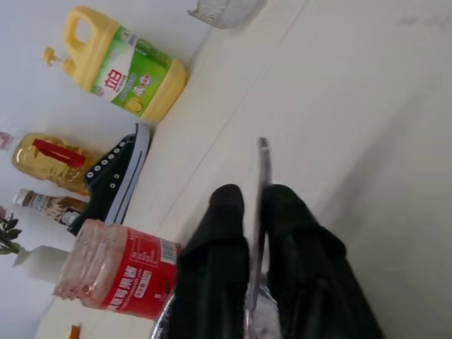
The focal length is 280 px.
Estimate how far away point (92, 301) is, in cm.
18.0
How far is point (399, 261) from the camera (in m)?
0.093
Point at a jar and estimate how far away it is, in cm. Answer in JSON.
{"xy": [120, 268], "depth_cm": 18.7}
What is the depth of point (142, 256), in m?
0.197
